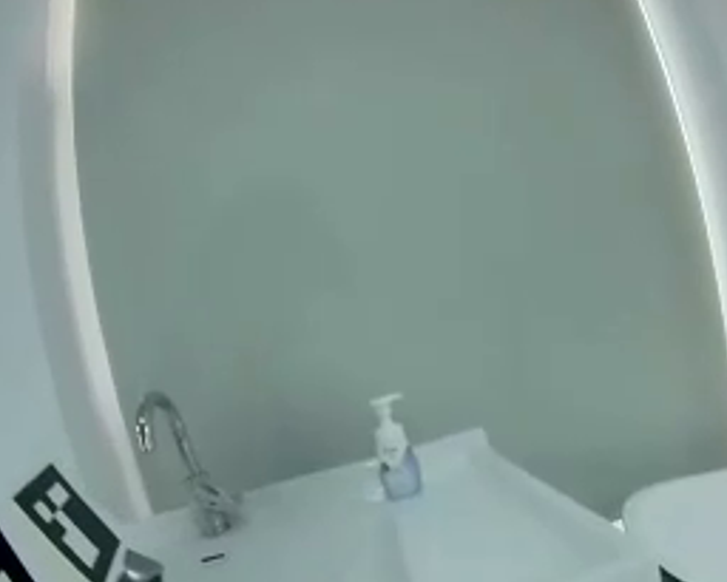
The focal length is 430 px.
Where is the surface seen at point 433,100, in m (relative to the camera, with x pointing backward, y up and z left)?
(-1.012, 0.447, -0.149)

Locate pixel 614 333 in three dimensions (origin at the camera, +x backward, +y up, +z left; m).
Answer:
(-0.939, -0.076, -0.605)

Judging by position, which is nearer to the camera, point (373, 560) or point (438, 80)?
point (373, 560)

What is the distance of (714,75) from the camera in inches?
35.51

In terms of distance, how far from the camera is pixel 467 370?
0.918 m

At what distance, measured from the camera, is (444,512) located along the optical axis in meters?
0.542

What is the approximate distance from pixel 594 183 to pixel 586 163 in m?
0.053

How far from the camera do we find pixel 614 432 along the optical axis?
35.41 inches

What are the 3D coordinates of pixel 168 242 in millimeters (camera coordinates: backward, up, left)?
(-956, 118, 423)

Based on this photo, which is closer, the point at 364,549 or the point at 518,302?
the point at 364,549

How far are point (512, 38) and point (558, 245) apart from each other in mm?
552

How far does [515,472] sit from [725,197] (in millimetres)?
961

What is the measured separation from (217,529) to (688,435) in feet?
3.808

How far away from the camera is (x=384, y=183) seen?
3.211ft

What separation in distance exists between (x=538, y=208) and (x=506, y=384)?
0.420 metres

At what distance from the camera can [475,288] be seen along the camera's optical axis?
3.107ft

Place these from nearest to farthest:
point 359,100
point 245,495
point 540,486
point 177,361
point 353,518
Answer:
1. point 540,486
2. point 353,518
3. point 245,495
4. point 177,361
5. point 359,100

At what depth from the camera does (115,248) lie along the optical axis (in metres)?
0.955

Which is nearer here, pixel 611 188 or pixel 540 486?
pixel 540 486

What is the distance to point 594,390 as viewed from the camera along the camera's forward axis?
91.6 cm

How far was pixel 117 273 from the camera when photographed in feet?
3.102

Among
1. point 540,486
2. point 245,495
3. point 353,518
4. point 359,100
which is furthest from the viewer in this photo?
point 359,100

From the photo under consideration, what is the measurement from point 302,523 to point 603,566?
0.503m
